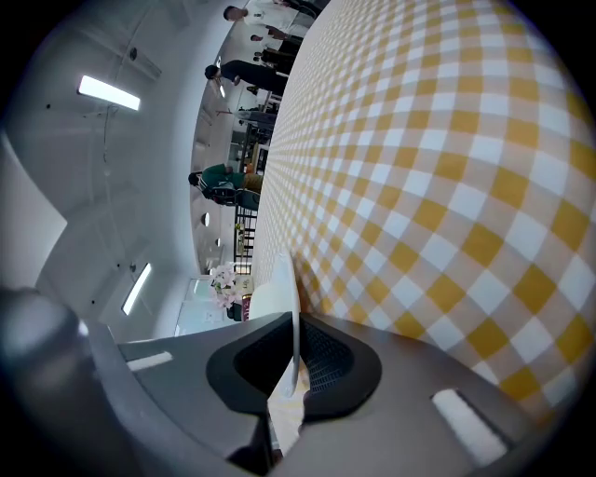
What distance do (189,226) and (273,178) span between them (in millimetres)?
3987

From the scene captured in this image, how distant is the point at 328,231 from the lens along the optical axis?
122 mm

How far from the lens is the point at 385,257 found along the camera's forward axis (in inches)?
2.77

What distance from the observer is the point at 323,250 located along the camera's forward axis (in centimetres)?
12.7

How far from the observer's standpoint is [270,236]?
0.324m

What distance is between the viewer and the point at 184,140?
220.9 centimetres

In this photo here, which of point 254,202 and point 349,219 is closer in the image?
point 349,219

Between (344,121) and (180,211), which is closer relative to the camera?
(344,121)

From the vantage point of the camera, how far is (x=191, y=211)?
3.054 metres

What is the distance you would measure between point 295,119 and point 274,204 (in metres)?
0.180

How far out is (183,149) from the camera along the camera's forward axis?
2.299 meters

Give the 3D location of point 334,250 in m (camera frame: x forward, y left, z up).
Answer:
(0.112, -0.029, -0.008)

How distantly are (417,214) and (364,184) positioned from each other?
41 millimetres

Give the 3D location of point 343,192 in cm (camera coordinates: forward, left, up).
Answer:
(10.4, -3.4, 3.7)

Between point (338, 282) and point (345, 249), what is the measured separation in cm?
2.7

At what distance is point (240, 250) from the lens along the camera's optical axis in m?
3.015

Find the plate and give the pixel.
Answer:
(287,283)

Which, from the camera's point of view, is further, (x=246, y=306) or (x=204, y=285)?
(x=204, y=285)
